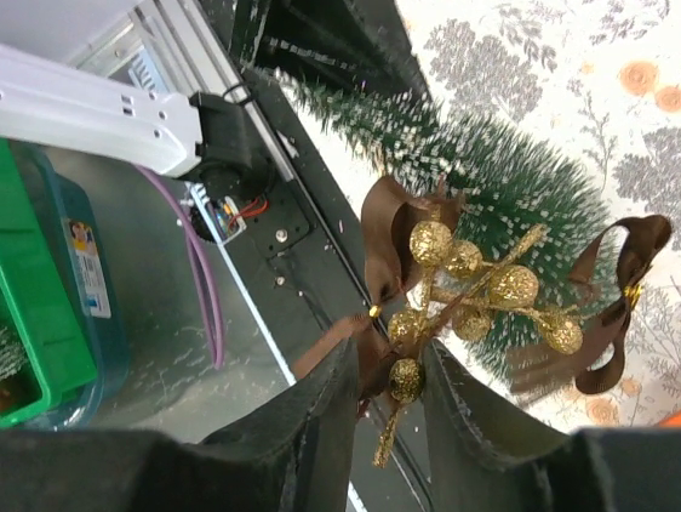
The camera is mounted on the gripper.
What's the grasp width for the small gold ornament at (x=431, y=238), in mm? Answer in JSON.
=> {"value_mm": 12}
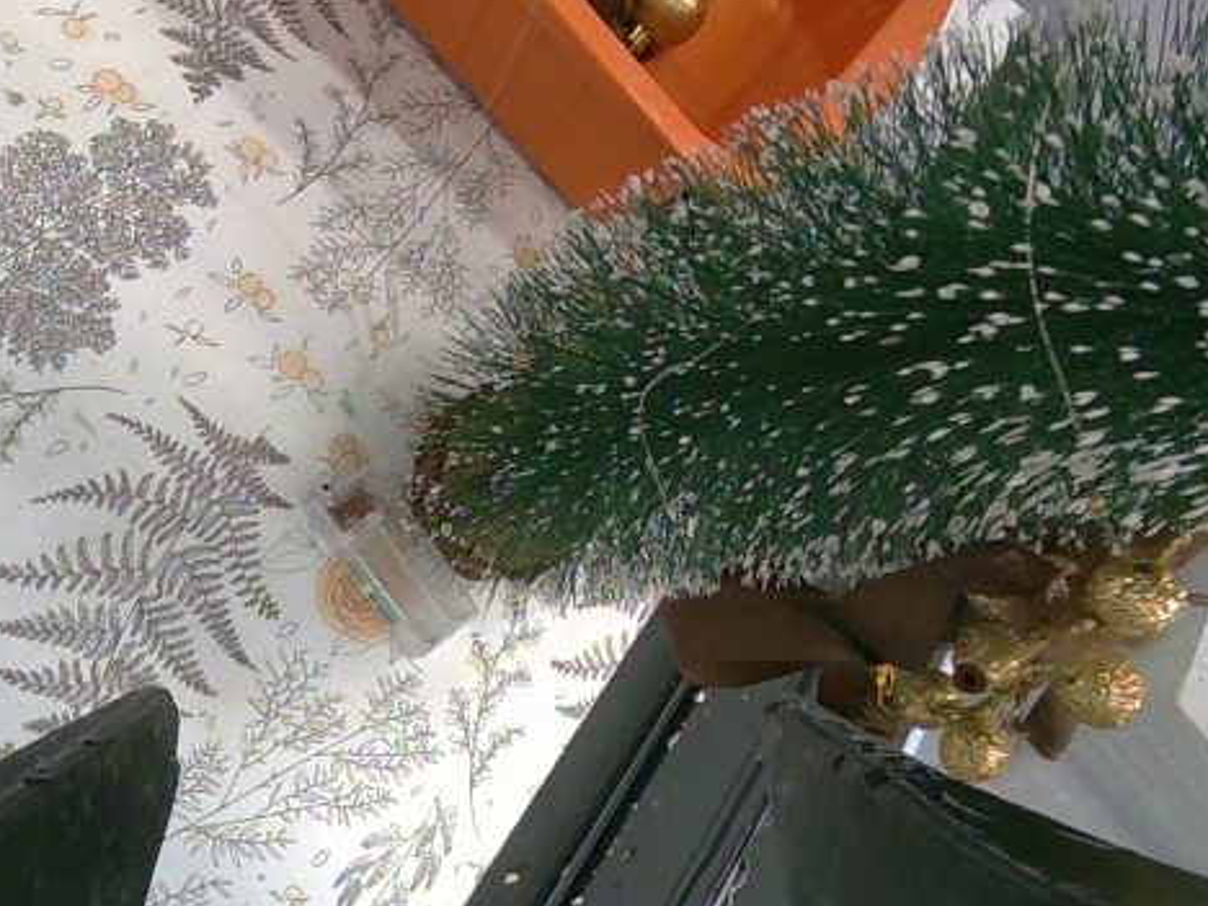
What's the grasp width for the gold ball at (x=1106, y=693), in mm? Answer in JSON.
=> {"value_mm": 13}
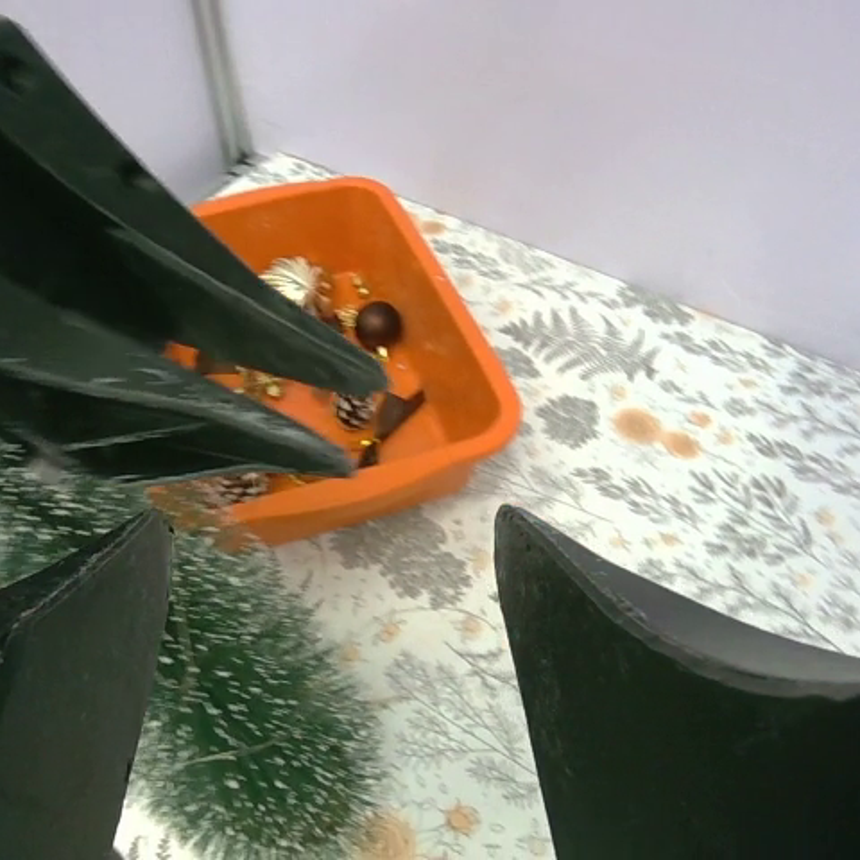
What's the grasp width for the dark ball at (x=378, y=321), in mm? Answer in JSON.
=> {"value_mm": 45}
